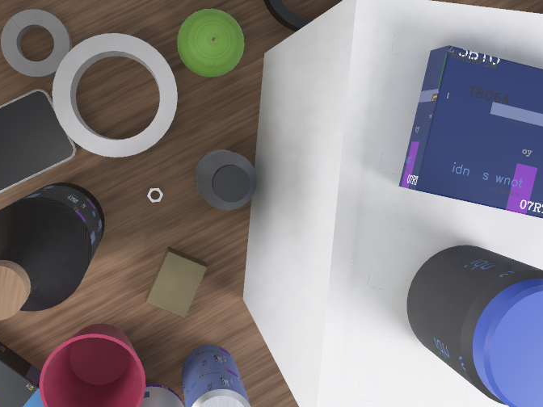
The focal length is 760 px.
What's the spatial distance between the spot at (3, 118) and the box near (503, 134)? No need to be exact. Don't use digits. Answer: Forty-six centimetres.
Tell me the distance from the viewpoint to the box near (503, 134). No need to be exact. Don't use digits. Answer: Thirty-eight centimetres.
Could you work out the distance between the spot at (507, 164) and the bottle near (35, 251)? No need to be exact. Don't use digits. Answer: Twenty-eight centimetres.
